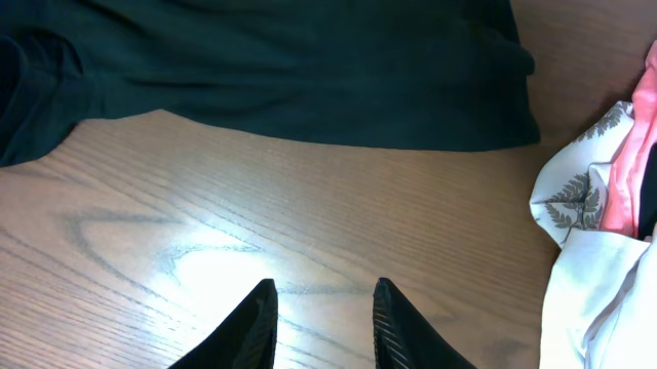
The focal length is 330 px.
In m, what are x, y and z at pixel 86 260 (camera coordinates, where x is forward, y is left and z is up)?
(0.315, 0.228, -0.074)

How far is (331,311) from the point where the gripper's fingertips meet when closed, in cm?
23.9

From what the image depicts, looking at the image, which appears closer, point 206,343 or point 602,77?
point 206,343

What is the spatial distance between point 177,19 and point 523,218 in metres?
0.374

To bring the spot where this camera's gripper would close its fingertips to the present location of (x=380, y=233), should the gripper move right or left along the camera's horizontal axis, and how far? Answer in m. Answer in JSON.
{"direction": "right", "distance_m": 0.052}

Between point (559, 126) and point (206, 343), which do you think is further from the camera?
point (559, 126)

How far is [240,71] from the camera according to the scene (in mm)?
307

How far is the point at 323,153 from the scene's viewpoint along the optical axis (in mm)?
313

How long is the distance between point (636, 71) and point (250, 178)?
0.378 meters

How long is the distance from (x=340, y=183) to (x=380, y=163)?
0.139ft

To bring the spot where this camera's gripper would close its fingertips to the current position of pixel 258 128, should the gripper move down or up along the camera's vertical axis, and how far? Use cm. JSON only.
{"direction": "up", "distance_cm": 8.6}

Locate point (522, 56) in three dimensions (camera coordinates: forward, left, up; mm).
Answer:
(307, -183, 117)

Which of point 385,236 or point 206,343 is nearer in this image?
point 206,343

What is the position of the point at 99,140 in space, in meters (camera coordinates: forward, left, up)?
(0.312, 0.214, 0.040)

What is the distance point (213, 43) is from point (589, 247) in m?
0.384

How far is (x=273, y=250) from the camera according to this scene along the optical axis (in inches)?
12.43

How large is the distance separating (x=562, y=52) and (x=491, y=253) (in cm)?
20.2

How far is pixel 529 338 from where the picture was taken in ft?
1.046

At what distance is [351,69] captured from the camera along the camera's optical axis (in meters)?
0.309

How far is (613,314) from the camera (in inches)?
11.50

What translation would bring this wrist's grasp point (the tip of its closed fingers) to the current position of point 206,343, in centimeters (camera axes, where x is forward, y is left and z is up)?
(-3.3, 2.2, 0.5)

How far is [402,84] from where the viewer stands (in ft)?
1.014

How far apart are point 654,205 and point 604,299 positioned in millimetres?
93

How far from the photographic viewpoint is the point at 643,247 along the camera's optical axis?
0.279 meters

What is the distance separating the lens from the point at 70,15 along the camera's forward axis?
0.981ft
